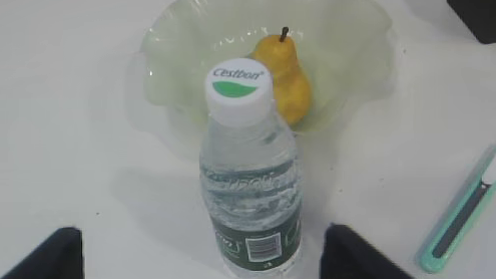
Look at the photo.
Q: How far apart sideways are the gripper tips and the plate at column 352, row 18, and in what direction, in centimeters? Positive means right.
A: 14
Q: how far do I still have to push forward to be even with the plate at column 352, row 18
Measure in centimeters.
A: 36
